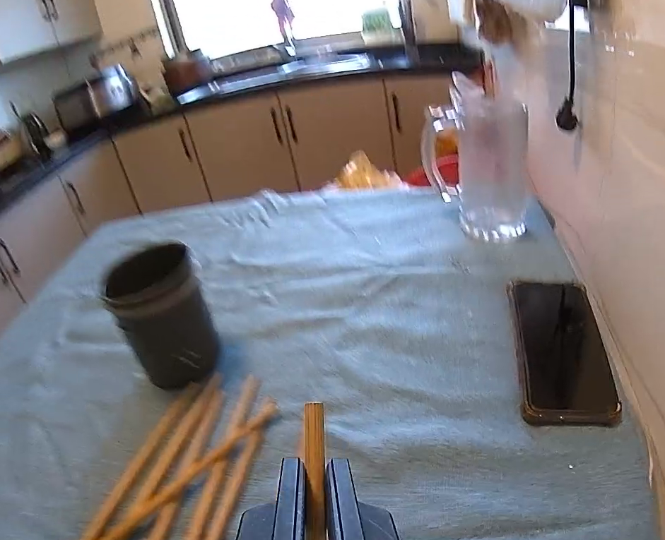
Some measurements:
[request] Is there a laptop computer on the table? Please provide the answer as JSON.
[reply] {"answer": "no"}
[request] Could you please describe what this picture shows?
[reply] The picture shows a kitchen with a cloth-covered table holding a dark cup, several wooden sticks, a phone and a clear pitcher, while a gripper in the foreground holds another stick.
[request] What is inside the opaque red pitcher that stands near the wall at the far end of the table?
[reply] The pitcher near the wall is not opaque red but clear, and it appears to be empty.
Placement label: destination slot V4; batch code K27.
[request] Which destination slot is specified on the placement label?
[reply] Slot V4
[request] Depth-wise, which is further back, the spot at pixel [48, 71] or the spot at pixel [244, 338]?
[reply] spot at pixel [48, 71]
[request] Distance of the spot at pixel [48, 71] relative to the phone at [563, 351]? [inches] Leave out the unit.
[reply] 97.8
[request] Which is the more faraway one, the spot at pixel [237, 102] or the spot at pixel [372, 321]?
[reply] spot at pixel [237, 102]
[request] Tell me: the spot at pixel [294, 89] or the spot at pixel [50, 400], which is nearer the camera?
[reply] spot at pixel [50, 400]
